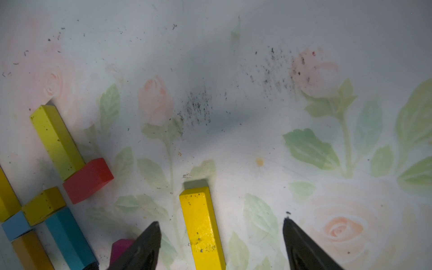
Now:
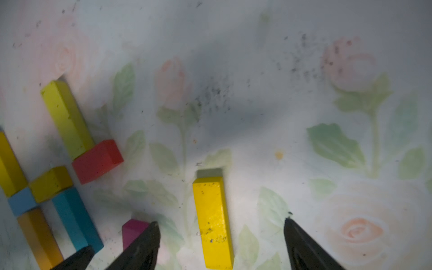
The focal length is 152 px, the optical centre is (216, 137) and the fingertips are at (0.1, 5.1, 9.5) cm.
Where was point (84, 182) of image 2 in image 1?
[76, 201]
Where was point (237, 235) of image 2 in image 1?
[227, 243]
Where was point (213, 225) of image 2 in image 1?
[202, 235]
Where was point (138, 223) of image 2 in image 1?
[126, 241]
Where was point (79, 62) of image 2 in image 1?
[66, 86]
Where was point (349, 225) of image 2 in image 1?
[332, 225]
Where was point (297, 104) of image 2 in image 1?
[272, 112]
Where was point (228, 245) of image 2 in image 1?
[217, 253]
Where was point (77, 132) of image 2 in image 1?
[67, 153]
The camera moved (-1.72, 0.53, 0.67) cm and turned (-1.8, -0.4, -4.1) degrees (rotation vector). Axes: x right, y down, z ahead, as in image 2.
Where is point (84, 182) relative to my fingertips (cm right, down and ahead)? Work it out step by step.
Match in image 1: (76, 201)
Lens distortion: small
Without the rotation = (76, 201) rotated by (1.8, 0.4, 4.1) degrees = (76, 185)
Disparity in x = 76 - 84 = -8 px, too small to triangulate
Depth by eye ≈ 19.0 cm
Right of the camera ≈ -16.6 cm
Down from the camera ≈ 5.2 cm
From the fingertips = (right, down, depth) - fingertips = (-16.6, 5.2, 19.0) - (0.1, 5.1, 9.5) = (-16.7, 0.1, 9.5) cm
Between the fingers? no
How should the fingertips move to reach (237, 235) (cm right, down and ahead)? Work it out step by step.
Match in image 1: (227, 243)
Lens distortion: small
Without the rotation = (227, 243) rotated by (1.8, 0.4, 4.1) degrees = (221, 237)
Disparity in x = 221 - 237 = -16 px
Pixels from centre = 221 - 216 = 5 px
Depth = (focal length * move right - pixels from centre * move ahead) / disparity = (152 * (-1.72) - 5 * 0.67) / (-16) = (-261.44 - 3.35) / (-16) = -264.79 / (-16) = 16.5 cm
Right of the camera ≈ 2.3 cm
Down from the camera ≈ 9.9 cm
From the fingertips = (right, down, depth) - fingertips = (2.3, 9.9, 16.5) - (0.1, 5.1, 9.5) = (2.2, 4.8, 7.0) cm
Between the fingers? no
